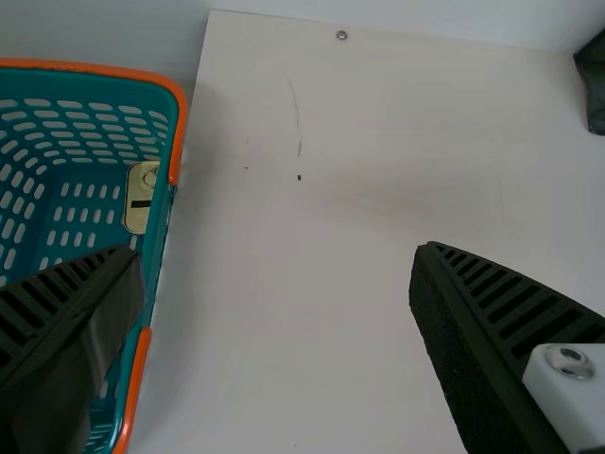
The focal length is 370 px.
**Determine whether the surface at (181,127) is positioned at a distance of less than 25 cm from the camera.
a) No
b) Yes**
a)

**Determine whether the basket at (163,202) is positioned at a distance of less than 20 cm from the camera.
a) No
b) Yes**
a)

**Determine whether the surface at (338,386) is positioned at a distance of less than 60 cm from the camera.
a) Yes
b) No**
a)

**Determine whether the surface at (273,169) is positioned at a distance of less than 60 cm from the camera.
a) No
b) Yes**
b)

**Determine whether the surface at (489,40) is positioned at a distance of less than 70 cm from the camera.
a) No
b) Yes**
b)

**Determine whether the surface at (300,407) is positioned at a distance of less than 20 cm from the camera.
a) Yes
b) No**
b)

